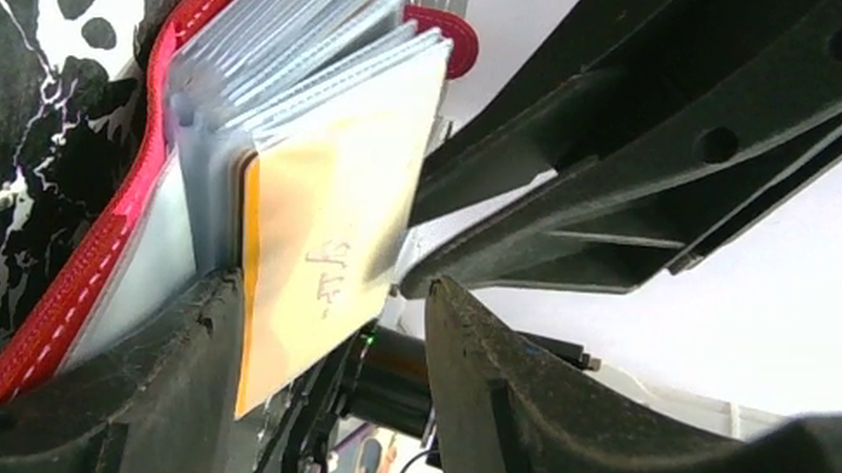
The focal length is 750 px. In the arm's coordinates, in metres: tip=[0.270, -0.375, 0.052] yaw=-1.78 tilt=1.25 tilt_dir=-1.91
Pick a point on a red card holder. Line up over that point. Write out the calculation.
Red card holder: pixel (28, 362)
Spot straight below the gripper: (274, 269)
Error right in the image ≈ -0.042 m
Error up in the image ≈ 0.038 m (as if seen from straight overhead; perspective puts the point's pixel below the landing spot)
Image right, in the arm's axes = (cos(yaw), sin(yaw)) = (cos(-1.78), sin(-1.78)) = (-0.208, -0.978)
Image up, in the arm's axes = (-sin(yaw), cos(yaw)) = (0.978, -0.208)
Move = error right × image right + error up × image up = -0.042 × (-0.208, -0.978) + 0.038 × (0.978, -0.208) = (0.046, 0.033) m
Target = tip + move = (0.270, -0.375) + (0.046, 0.033) = (0.316, -0.342) m
Length of the move = √(0.046² + 0.033²) = 0.057 m
Lined up to begin with (within 0.02 m)? 0.057 ≥ 0.02, so no
